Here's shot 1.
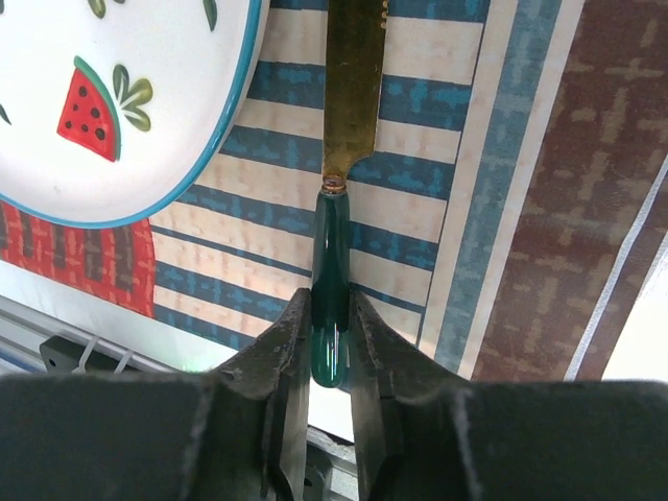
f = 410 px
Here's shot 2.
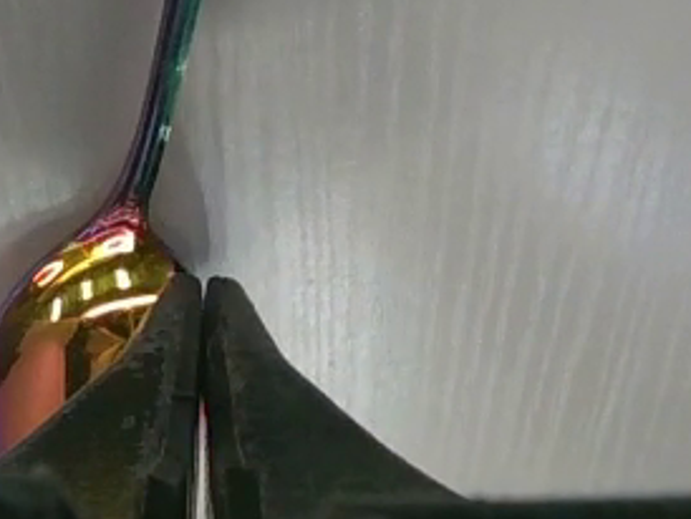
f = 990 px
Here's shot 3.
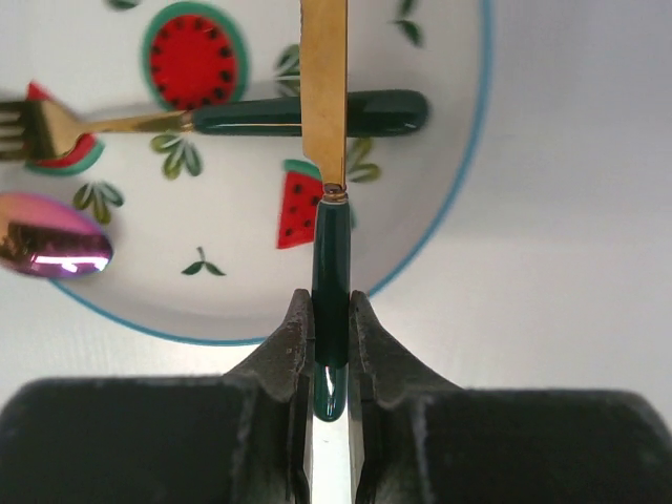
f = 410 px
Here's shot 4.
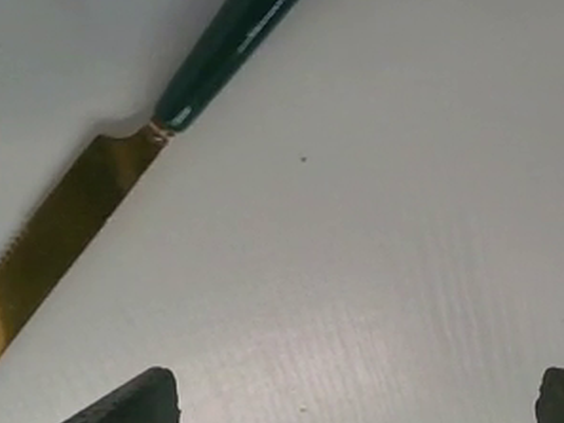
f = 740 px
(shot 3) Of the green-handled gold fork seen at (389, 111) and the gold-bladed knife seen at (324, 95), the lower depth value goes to the gold-bladed knife.
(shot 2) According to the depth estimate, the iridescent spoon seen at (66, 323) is 13.5 cm from the camera.
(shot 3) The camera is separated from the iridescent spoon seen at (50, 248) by 16.5 cm.
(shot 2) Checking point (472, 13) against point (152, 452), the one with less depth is point (152, 452).
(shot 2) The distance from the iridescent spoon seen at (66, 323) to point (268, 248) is 3.4 cm.
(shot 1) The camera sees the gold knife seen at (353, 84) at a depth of 11.3 cm.
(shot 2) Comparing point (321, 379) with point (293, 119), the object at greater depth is point (321, 379).
